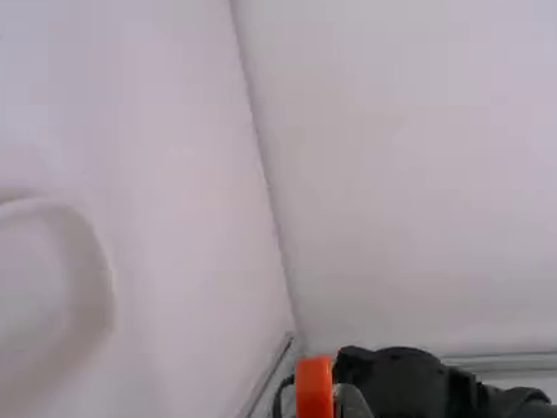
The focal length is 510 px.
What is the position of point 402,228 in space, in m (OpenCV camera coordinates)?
(0.233, 0.037, 0.929)

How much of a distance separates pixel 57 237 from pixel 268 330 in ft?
1.714

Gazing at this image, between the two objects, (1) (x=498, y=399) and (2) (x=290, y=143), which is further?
(2) (x=290, y=143)

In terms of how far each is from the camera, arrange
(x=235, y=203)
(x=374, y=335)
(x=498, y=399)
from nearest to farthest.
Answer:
(x=498, y=399) < (x=235, y=203) < (x=374, y=335)

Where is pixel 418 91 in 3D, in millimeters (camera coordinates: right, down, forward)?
(242, -204, 865)

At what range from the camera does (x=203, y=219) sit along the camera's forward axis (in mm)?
730

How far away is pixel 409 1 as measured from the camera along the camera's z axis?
83.6cm

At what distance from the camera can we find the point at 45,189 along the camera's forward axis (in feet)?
1.530

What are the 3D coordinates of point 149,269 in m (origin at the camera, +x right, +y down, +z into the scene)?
(-0.147, 0.071, 0.594)

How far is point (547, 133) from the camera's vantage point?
81.6 centimetres

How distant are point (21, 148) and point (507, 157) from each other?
0.730 metres

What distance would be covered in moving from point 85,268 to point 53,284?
29mm

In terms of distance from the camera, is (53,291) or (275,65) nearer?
(53,291)

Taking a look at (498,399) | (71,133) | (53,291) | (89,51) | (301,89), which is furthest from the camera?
(301,89)

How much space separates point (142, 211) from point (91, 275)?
142 mm

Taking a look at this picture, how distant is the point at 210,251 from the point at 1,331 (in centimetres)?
35.8

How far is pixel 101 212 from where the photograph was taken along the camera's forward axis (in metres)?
0.530

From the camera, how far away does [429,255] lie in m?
0.927

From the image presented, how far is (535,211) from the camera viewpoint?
0.850 meters

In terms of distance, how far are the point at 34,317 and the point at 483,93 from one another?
0.737 meters

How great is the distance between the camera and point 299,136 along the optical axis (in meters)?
0.951

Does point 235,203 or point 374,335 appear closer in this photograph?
point 235,203

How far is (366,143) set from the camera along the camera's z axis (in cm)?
91.4
